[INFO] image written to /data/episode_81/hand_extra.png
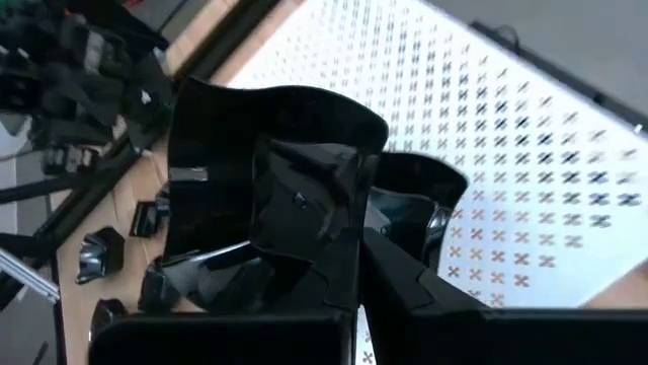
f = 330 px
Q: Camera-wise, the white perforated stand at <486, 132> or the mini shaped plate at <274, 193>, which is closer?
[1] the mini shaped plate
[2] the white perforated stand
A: 1
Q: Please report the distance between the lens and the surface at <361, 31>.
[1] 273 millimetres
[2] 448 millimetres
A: 1
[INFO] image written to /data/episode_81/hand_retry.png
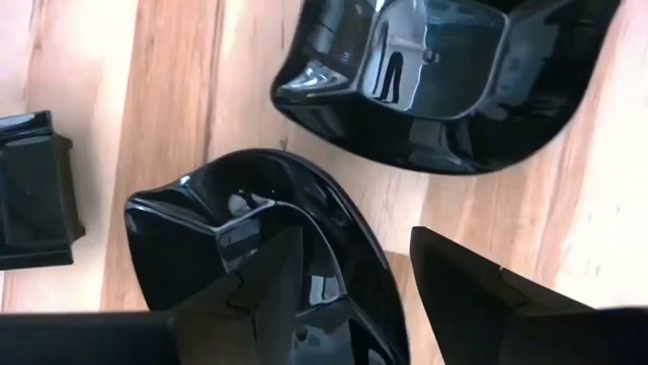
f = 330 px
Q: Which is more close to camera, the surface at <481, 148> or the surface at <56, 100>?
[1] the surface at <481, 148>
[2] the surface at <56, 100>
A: 1
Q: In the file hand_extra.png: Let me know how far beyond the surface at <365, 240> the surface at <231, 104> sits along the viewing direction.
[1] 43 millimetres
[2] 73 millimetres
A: 1
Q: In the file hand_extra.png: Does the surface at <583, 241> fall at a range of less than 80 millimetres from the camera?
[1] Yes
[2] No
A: 2
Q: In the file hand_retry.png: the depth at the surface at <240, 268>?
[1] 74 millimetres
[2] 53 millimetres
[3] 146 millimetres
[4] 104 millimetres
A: 1
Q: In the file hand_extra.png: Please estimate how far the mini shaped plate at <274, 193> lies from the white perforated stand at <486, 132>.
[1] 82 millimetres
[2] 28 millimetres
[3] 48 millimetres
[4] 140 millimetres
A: 4
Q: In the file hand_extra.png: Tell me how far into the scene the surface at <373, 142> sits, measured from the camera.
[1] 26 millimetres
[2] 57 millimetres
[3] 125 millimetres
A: 3
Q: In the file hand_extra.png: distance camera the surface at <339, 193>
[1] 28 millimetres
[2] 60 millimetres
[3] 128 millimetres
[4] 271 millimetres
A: 3
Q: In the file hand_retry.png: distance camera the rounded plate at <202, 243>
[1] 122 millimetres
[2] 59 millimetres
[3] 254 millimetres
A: 1
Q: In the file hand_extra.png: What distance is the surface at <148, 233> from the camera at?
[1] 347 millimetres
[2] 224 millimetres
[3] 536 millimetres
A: 3
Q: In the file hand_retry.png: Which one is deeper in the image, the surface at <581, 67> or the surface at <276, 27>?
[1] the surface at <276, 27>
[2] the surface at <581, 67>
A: 1
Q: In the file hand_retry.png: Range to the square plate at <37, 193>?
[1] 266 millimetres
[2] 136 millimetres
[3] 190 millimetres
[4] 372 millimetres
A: 2
